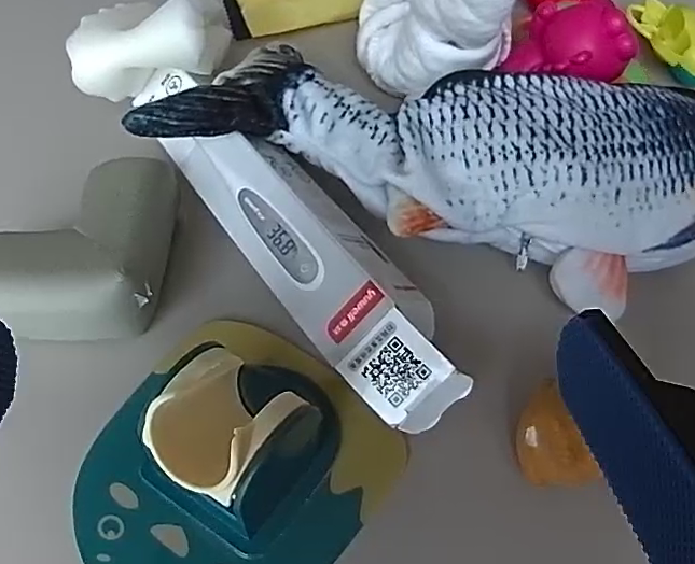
At which pixel can you see a teal fish-shaped mat, and how far away, in centimeters? <223, 488>, 15.3 centimeters
Estimate the camera's range to the white thermometer box at <303, 256>. Approx. 20.2 centimeters.
Find the rolled white cloth and give the pixel. <448, 3>
Find a plush fish. Give the pixel, then the depth in centimeters. <556, 165>, 20.6 centimeters
